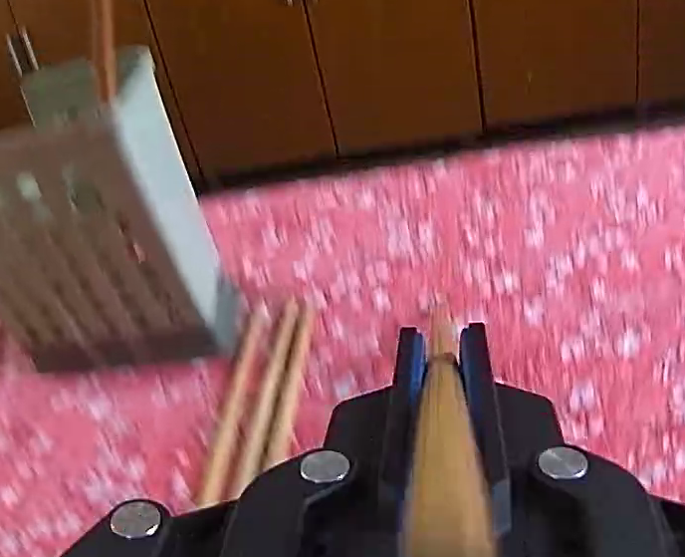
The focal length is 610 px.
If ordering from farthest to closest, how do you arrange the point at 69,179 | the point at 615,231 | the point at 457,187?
the point at 457,187 → the point at 615,231 → the point at 69,179

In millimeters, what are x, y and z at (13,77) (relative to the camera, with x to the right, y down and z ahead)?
(-906, -494, 1423)

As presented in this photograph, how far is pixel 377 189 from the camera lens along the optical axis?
390 millimetres

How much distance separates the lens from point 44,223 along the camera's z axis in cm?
25.3

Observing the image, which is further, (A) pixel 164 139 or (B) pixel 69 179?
(A) pixel 164 139

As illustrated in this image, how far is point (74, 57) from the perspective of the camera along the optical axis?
1.38 meters

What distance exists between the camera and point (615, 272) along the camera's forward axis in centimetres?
29.3

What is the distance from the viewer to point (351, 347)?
29.8cm

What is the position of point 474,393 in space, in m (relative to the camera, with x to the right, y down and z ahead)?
(0.020, 0.018, 0.094)

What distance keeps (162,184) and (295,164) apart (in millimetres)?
1374

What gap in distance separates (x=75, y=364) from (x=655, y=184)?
1.165ft

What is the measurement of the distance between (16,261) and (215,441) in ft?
0.42

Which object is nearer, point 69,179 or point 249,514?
point 249,514

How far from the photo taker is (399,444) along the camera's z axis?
85mm

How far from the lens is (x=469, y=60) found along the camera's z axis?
1374 mm

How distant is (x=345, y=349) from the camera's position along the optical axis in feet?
0.98

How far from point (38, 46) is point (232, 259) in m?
1.35

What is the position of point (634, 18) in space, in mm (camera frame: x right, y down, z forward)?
(695, -619, 1264)

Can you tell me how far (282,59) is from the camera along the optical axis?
138.9 centimetres

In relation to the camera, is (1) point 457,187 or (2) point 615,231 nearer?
(2) point 615,231

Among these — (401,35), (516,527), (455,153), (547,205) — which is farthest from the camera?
(455,153)

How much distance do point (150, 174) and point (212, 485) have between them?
0.13 meters

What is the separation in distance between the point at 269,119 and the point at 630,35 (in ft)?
3.04
